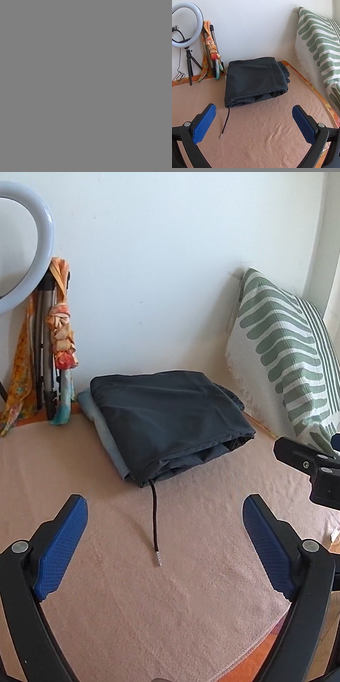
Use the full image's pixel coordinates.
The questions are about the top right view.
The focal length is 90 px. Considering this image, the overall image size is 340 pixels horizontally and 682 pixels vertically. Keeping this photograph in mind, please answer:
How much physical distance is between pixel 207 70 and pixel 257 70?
32.1 centimetres

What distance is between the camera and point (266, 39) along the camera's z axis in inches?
20.75

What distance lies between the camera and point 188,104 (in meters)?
0.341

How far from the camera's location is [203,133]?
7.2cm

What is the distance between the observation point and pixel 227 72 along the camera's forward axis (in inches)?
16.45

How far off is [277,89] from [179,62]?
0.614 m

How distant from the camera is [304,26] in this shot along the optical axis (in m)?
0.413

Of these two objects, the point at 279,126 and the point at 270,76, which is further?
the point at 270,76

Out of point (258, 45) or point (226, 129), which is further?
point (258, 45)

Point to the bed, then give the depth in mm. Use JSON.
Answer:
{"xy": [260, 141], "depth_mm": 241}

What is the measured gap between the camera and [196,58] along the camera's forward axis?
18.54 inches

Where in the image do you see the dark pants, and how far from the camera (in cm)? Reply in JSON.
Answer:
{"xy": [254, 79], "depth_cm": 35.6}

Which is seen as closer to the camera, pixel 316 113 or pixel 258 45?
pixel 316 113

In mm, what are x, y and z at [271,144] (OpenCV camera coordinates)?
(49, 183, 232)

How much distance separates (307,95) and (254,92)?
0.848 feet

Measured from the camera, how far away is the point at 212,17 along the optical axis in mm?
358

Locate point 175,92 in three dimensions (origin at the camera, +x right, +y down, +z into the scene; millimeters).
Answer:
(-489, 63, 398)

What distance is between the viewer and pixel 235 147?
0.730ft

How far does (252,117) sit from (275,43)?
47.6 cm
